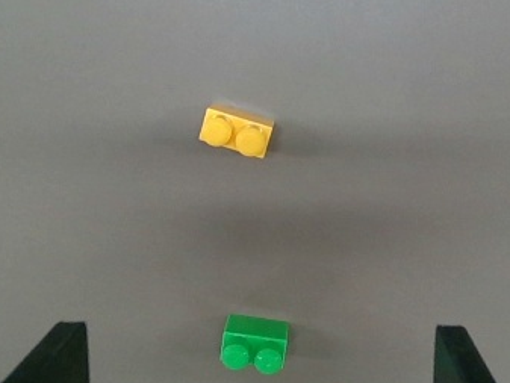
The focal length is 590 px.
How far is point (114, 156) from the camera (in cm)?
58.0
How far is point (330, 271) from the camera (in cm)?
59.7
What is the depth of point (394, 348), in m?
0.61
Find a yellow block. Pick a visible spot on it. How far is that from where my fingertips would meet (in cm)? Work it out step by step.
Where the fingertips would meet: pixel (264, 337), depth ≈ 16.4 cm
Yellow block: pixel (238, 130), depth ≈ 53.5 cm
Ahead = object depth − fingertip depth = 53.5 − 16.4 = 37.1 cm
Right of the fingertips ≈ -4.7 cm
Down from the fingertips ≈ -4.8 cm
Distance = √(ahead² + right² + down²) = √(37.1² + (-4.7)² + (-4.8)²) = 37.7 cm
